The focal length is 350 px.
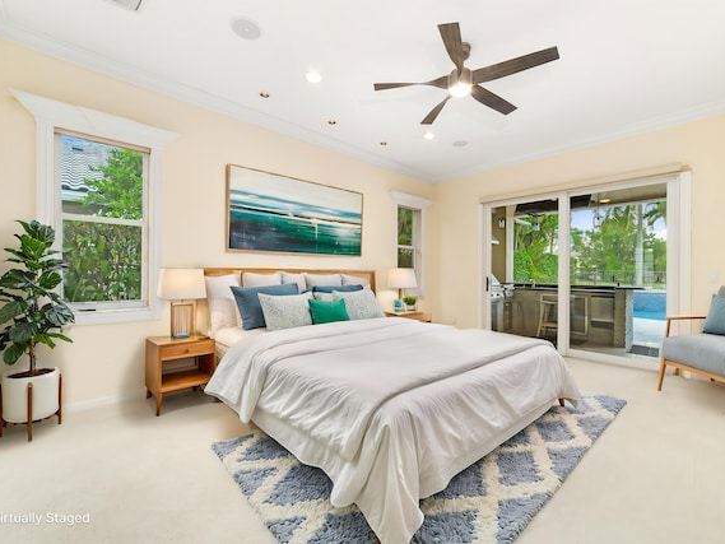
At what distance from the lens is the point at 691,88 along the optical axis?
9.78 ft

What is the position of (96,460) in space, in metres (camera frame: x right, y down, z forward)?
(-1.59, 1.13, 2.17)

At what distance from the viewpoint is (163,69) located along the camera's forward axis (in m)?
3.04

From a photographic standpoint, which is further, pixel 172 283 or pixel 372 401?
pixel 172 283

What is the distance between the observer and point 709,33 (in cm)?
229

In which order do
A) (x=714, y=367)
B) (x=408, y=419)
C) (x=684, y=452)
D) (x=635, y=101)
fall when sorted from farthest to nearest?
(x=635, y=101) → (x=714, y=367) → (x=684, y=452) → (x=408, y=419)

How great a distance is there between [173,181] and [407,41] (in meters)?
2.38

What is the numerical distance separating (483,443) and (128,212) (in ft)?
11.1

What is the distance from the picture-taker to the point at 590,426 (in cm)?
243

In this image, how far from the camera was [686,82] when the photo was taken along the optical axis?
9.47 ft

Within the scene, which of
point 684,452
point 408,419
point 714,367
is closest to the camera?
point 408,419

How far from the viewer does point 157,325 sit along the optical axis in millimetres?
3241

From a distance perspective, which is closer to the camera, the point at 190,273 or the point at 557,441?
the point at 557,441

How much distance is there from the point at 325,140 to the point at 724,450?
14.8 feet

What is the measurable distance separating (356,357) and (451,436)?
2.50 ft

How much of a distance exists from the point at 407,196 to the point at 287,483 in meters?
4.31

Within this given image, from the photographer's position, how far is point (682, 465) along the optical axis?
77.0 inches

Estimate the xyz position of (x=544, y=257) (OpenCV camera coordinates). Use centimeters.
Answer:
(257, -20, 473)

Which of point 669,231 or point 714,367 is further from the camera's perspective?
point 669,231

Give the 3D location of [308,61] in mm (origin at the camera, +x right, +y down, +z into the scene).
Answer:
(-421, -1691, 2819)

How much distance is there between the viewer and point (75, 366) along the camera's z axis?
2.88 m

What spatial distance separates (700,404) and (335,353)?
10.4 feet

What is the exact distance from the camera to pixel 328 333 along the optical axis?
109 inches
